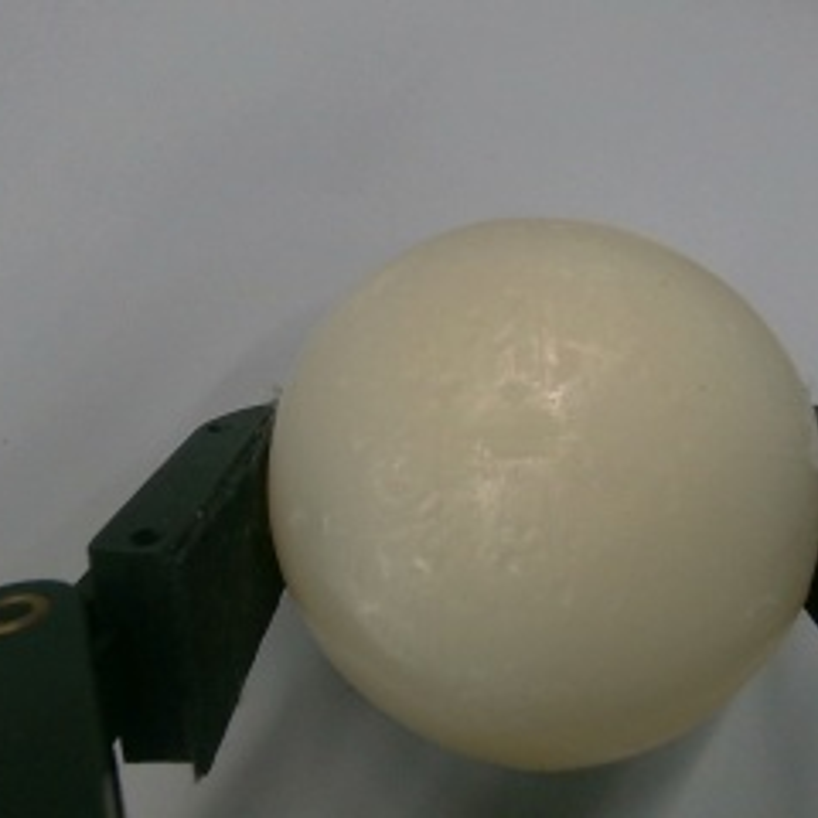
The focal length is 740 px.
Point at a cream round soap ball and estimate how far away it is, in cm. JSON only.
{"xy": [547, 485], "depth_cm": 7.0}
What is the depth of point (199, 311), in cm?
13.4
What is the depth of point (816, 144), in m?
0.15
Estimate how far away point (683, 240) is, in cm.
14.1
